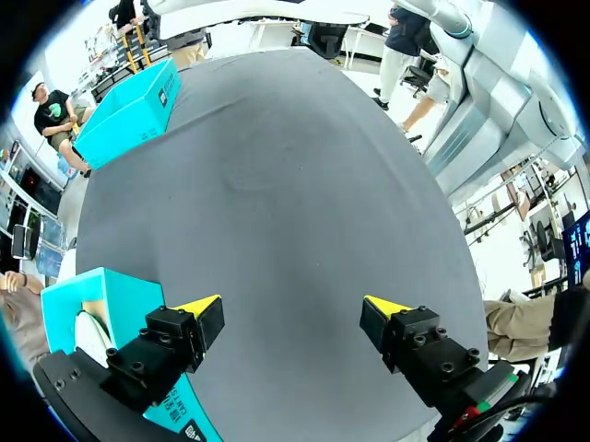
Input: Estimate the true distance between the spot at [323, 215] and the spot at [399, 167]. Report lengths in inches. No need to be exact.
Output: 10 inches
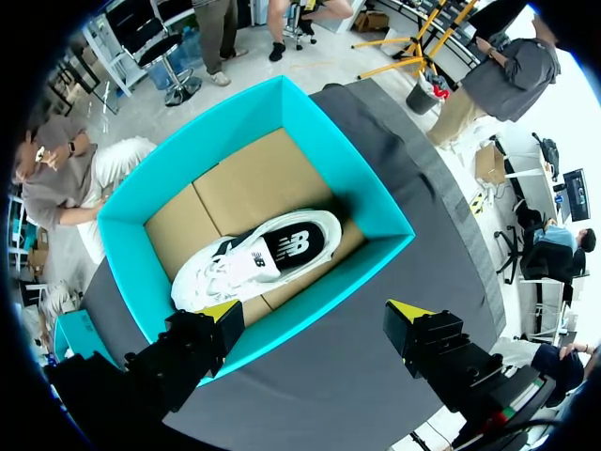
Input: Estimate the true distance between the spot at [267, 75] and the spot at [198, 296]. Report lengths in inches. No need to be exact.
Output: 66 inches
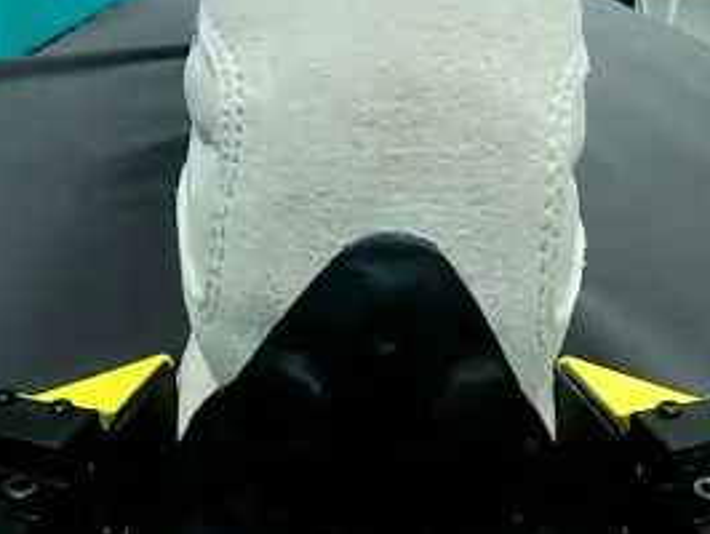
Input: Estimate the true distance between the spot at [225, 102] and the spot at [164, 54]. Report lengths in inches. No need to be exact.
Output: 13 inches
